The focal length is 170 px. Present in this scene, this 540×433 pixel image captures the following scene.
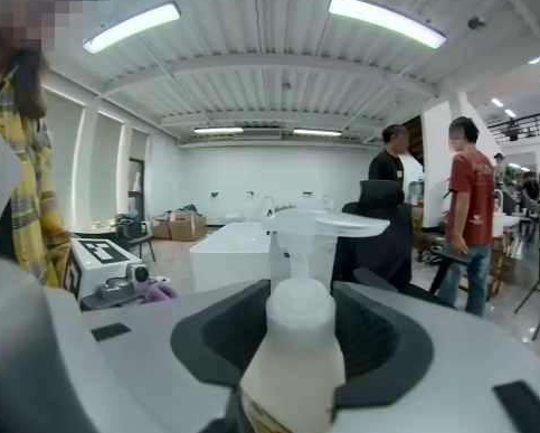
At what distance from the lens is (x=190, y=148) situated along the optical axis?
5.069 m

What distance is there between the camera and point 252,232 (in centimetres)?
222.5

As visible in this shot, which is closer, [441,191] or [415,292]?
[415,292]

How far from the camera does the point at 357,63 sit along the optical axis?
1621 millimetres

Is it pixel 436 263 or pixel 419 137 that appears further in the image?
pixel 419 137

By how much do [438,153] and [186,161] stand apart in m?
6.784

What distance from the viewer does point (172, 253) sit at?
335.0cm

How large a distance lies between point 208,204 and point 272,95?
3859mm

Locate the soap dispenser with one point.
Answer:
(294, 376)

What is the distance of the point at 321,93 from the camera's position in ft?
8.473

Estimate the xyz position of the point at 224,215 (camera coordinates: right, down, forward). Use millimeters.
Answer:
(-1499, -25, 5552)

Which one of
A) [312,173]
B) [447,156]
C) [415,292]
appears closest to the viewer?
[415,292]

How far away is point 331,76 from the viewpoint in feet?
6.739

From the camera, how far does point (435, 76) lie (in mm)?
1306

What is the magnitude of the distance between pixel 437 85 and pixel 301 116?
2848 millimetres

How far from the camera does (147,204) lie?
4000 mm

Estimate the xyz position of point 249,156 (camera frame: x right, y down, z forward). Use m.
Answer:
(-0.673, -1.893, 5.179)

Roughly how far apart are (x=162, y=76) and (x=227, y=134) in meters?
2.845
